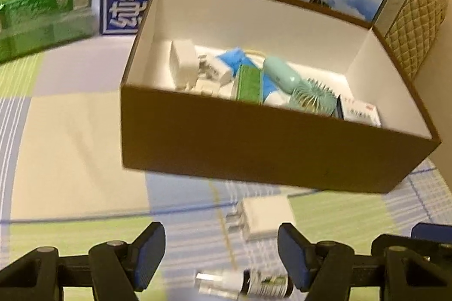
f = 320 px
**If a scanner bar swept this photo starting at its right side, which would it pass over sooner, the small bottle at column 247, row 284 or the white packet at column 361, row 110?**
the white packet

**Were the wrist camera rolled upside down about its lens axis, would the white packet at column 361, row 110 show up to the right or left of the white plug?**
left

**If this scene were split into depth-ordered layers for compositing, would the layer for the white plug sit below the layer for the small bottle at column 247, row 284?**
yes

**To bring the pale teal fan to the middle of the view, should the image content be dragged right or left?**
left

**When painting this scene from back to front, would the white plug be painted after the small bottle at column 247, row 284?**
no

